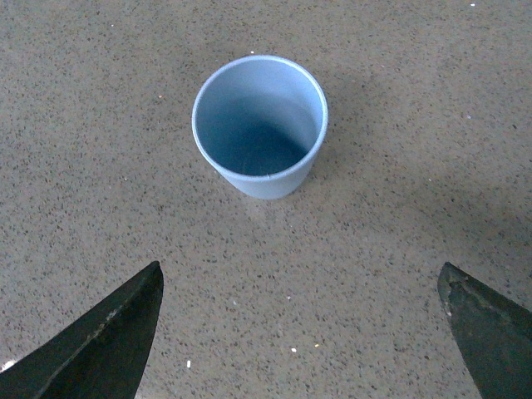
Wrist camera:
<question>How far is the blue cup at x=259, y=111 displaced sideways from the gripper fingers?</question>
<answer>Roughly 0.5 inches left for the blue cup at x=259, y=111.</answer>
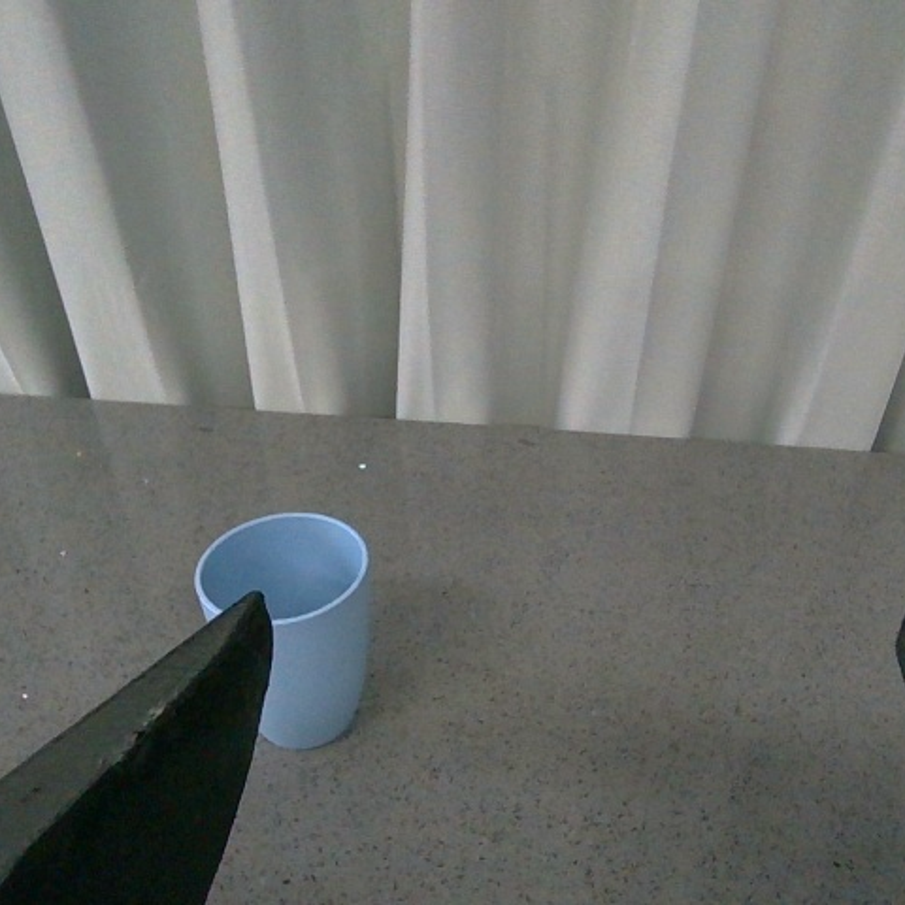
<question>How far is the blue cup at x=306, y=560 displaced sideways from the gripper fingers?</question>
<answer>Roughly 4.5 inches left for the blue cup at x=306, y=560.</answer>
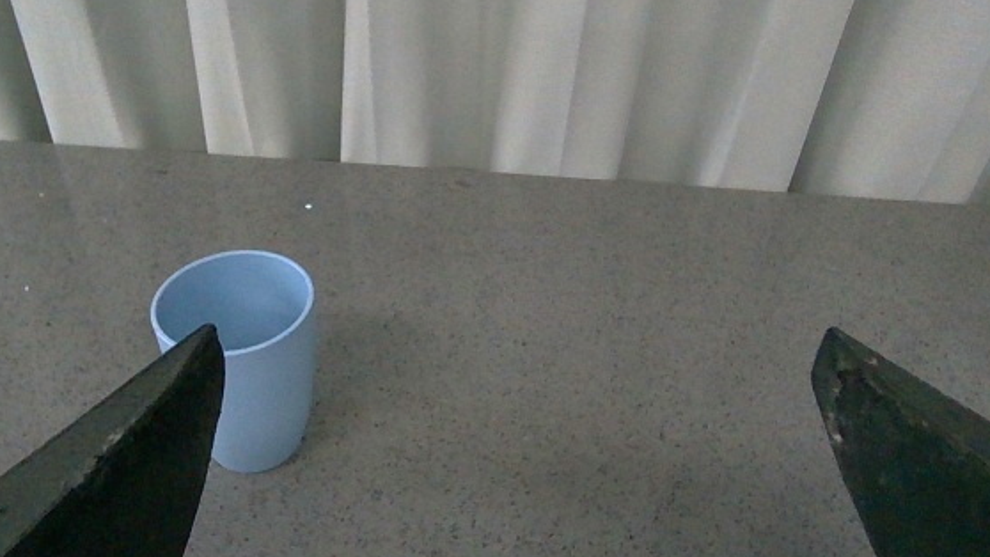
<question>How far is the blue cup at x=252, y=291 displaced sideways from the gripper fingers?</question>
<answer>Roughly 4.6 inches left for the blue cup at x=252, y=291.</answer>
